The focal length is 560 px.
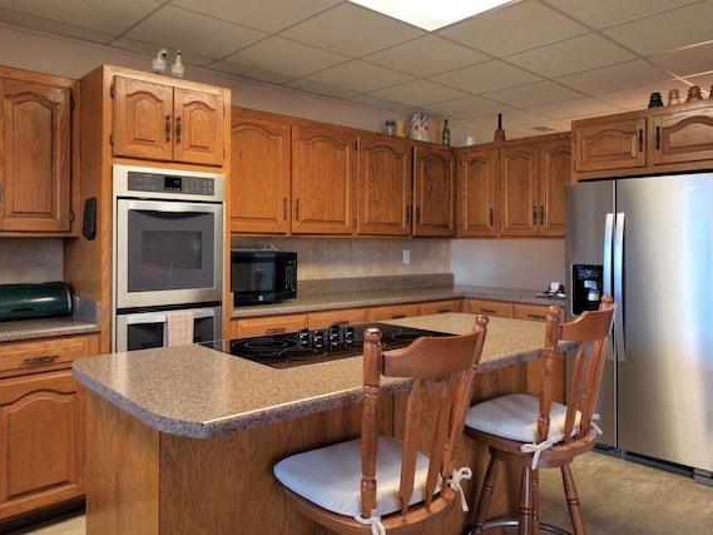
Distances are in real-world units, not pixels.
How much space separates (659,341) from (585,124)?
1433mm

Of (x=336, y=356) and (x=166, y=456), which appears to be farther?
(x=336, y=356)

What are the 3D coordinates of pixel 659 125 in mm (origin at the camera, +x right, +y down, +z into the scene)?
(1778, -830, 3301)

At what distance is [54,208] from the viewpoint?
2828 millimetres

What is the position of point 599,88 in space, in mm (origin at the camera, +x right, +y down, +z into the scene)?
(1696, -1250, 3924)

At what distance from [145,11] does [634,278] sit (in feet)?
9.73

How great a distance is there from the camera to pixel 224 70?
11.9ft

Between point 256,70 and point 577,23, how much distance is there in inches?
76.3

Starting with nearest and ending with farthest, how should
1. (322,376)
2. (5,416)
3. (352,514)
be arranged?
(352,514), (322,376), (5,416)

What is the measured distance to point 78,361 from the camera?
1691mm

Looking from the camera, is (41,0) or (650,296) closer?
(41,0)

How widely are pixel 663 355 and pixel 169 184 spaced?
2835mm

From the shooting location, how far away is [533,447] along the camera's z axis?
173cm

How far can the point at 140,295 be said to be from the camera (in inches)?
110

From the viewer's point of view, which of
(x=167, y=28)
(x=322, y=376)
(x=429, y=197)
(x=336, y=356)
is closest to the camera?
(x=322, y=376)

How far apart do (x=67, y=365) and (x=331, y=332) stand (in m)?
1.34

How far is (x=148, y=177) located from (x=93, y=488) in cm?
159

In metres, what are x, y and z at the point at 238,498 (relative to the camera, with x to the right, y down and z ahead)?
(-0.31, 0.60, 1.45)

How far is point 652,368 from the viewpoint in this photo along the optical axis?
318cm

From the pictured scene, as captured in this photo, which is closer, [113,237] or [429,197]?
[113,237]

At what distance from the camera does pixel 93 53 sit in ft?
10.4

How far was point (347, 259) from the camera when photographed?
4.52 metres

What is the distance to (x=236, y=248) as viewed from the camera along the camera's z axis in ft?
12.6
